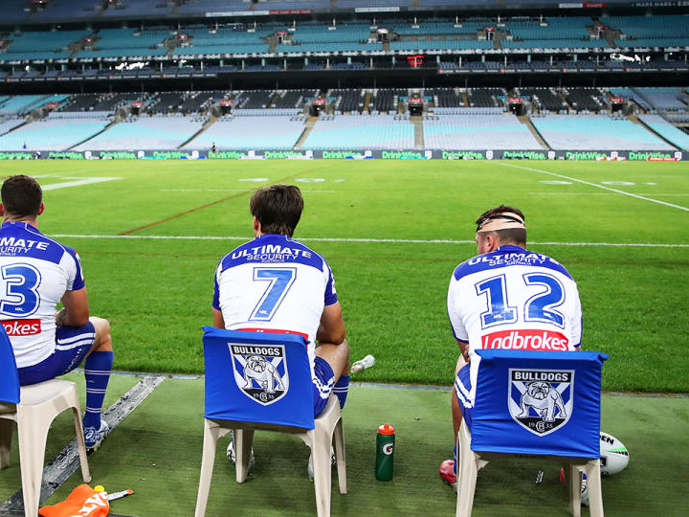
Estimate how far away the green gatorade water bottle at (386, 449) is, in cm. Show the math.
Edge pixels: (386, 423), (383, 481)
Physical size ~ 32.8 cm
Apparent size = sqrt((386 - 383)**2 + (481 - 423)**2) = 58 px
Focal length ~ 620 px
Depth = focal length * physical size / apparent size = 620 * 32.8 / 58 = 350.6 cm
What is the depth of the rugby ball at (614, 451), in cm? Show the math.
Edge pixels: (607, 433), (607, 475)
Physical size ~ 24.5 cm
Apparent size = 475 - 433 = 42 px
Depth = focal length * physical size / apparent size = 620 * 24.5 / 42 = 361.7 cm
